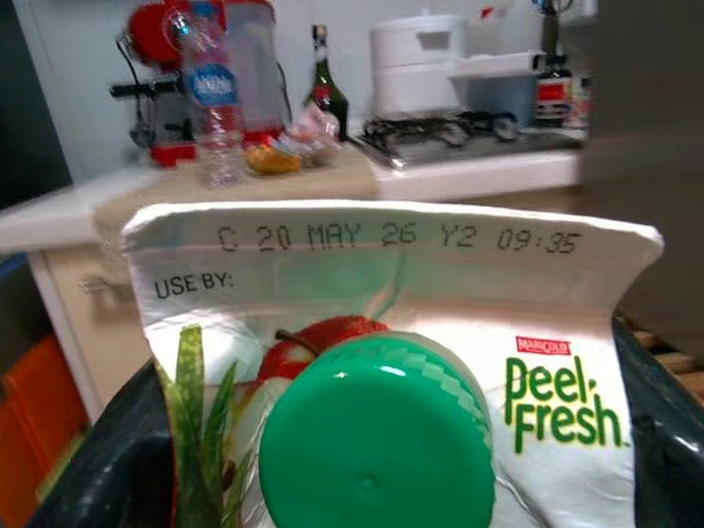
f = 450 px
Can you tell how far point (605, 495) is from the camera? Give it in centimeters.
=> 6.3 centimeters.
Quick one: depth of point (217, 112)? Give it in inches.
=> 20.8 inches.
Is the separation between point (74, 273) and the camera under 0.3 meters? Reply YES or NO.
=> NO.
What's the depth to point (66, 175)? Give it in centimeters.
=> 90.5 centimeters.
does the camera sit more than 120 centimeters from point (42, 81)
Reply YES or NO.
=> NO.
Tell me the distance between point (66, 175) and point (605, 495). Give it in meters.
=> 1.060 meters.
